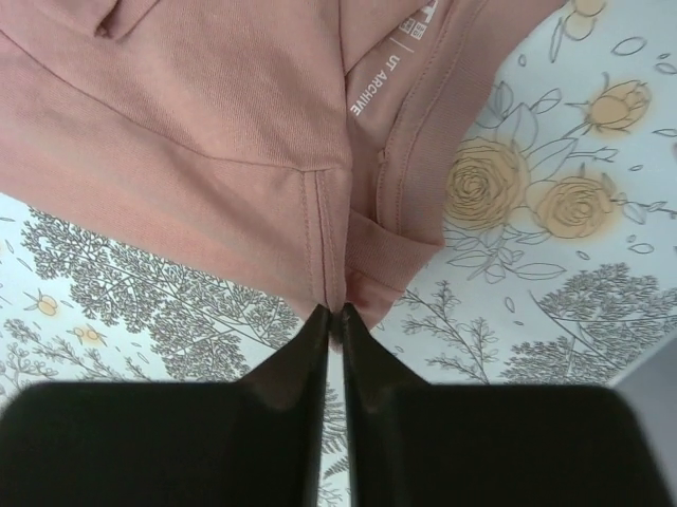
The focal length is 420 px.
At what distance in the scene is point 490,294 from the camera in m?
0.191

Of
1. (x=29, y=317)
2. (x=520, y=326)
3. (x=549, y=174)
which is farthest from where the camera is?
(x=29, y=317)

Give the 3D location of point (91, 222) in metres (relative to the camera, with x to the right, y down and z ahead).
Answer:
(-0.112, -0.016, 0.187)

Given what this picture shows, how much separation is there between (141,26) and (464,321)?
18.3cm

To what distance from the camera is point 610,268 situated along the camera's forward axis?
0.580 feet

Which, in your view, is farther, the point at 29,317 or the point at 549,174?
the point at 29,317

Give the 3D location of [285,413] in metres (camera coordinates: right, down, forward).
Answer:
(-0.006, 0.016, 0.043)

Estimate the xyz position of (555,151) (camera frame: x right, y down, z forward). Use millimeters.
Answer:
(84, -41, 160)

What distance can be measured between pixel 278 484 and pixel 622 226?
17.7 centimetres

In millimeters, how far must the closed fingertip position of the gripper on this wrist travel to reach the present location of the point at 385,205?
49

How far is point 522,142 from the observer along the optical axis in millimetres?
160

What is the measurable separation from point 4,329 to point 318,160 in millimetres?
239

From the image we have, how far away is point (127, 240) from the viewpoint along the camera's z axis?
18.8 cm

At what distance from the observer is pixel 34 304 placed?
242 mm

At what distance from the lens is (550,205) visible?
0.169 m

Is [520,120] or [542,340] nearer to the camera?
[520,120]

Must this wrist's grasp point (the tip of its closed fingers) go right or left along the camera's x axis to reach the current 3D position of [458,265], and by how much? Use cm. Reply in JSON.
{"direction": "right", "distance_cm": 5.5}

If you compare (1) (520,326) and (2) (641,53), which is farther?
(1) (520,326)

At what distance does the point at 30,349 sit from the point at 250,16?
0.807 ft

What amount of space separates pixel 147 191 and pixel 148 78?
43 mm

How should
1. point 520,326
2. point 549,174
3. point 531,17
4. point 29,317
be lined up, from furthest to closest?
1. point 29,317
2. point 520,326
3. point 549,174
4. point 531,17

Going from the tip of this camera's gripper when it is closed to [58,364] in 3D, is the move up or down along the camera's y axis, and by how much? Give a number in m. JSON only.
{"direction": "down", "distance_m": 0.049}

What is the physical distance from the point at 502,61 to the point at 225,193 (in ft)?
0.377

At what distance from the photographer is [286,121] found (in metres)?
0.152

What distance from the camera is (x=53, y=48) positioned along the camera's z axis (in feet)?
0.516

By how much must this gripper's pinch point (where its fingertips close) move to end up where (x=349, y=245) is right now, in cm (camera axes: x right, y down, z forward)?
(0.6, -2.4, 2.1)

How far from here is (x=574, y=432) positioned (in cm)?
3.1
